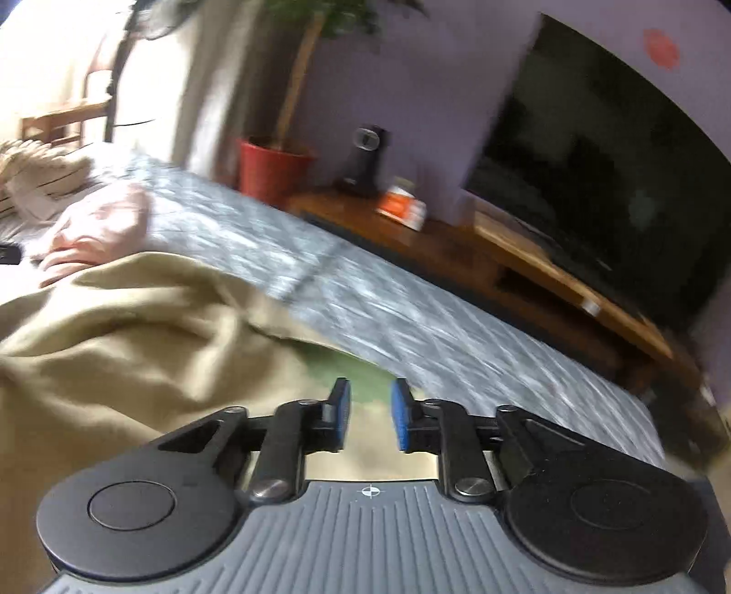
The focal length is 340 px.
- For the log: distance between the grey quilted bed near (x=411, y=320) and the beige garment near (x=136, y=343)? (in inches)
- 11.3 in.
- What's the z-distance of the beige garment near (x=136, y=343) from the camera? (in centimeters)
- 20.1 cm.
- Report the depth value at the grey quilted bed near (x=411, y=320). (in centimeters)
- 39.3 cm.
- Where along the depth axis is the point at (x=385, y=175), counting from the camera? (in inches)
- 47.5 in.
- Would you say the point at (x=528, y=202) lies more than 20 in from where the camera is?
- Yes.
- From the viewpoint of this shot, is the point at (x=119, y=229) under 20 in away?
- Yes.
